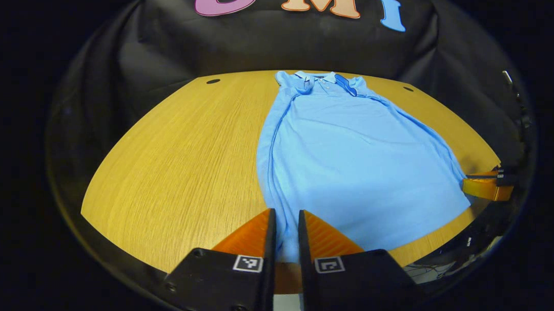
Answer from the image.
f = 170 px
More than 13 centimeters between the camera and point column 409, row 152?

yes

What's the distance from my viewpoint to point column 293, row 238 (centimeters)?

13.1 centimeters

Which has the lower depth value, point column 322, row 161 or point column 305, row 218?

point column 305, row 218

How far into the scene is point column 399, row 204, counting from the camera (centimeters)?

14.4 centimeters

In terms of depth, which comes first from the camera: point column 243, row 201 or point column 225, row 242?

point column 225, row 242

